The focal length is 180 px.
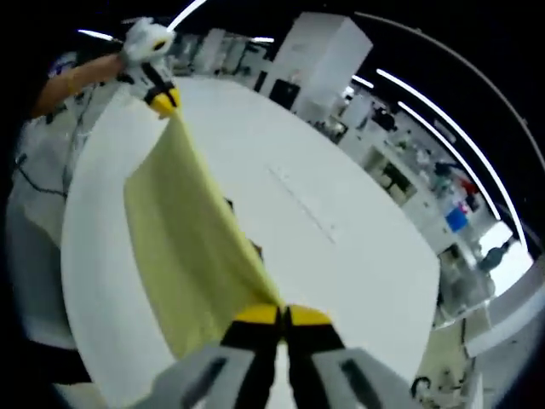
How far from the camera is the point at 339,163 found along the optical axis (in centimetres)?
77.7

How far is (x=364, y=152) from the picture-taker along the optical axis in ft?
6.42

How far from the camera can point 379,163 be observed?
2.48 m

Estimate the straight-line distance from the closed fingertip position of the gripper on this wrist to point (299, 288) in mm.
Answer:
187

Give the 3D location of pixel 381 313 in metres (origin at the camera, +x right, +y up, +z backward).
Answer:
(0.238, -0.217, -0.327)

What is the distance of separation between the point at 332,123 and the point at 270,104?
2.41 m

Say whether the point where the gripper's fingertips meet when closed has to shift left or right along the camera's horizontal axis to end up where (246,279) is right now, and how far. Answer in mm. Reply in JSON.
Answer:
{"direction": "left", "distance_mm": 36}

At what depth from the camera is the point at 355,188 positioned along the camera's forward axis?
0.66 m

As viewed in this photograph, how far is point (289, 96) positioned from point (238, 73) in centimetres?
352.0

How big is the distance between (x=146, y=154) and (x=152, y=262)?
1.063 feet

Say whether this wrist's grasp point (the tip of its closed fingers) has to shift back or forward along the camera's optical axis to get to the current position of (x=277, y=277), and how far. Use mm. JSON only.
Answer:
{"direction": "forward", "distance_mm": 173}

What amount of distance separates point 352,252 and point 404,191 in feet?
9.67

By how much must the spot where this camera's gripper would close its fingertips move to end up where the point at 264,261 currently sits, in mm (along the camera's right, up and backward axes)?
(-39, -16, -184)

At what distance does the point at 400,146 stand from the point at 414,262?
5037mm

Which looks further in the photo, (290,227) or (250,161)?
(250,161)

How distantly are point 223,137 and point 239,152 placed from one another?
0.10 m

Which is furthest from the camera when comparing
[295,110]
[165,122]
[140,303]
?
[295,110]

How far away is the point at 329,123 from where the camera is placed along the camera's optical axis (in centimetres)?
297.4

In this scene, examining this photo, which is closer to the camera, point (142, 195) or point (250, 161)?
point (142, 195)

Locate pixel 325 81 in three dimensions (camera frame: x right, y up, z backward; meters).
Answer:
(0.723, 2.207, -2.121)

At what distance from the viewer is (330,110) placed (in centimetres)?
209.5

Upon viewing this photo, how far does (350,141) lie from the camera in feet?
6.64

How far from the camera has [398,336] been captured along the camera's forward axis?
29.7 centimetres

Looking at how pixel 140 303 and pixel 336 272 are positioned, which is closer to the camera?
pixel 140 303

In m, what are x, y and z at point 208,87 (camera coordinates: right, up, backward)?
(-0.520, 0.971, -0.951)

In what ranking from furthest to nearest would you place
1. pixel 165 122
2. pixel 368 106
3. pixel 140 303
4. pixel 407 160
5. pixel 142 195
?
pixel 407 160
pixel 368 106
pixel 165 122
pixel 142 195
pixel 140 303

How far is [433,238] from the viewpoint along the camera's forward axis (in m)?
1.56
